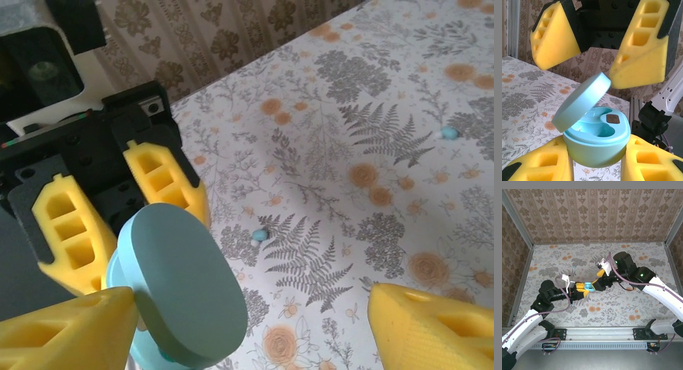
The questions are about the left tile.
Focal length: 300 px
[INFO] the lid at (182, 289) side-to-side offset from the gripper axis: 0.024 m left
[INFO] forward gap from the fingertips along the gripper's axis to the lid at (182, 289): 0.008 m
